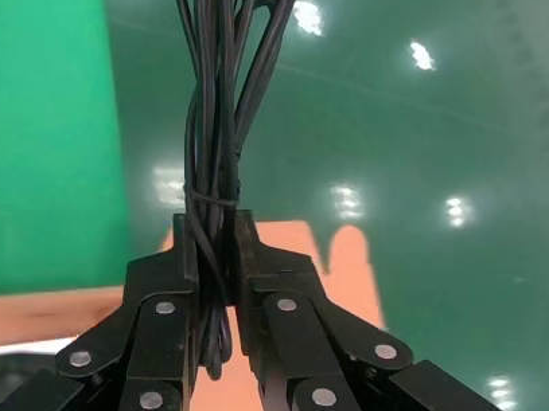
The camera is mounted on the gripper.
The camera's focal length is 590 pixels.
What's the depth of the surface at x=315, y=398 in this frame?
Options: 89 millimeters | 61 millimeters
89 millimeters
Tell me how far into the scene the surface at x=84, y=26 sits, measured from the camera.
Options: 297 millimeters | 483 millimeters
483 millimeters
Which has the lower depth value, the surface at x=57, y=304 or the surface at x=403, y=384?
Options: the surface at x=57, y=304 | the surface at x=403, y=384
the surface at x=403, y=384
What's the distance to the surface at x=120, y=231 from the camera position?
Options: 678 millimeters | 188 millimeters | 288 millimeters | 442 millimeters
442 millimeters
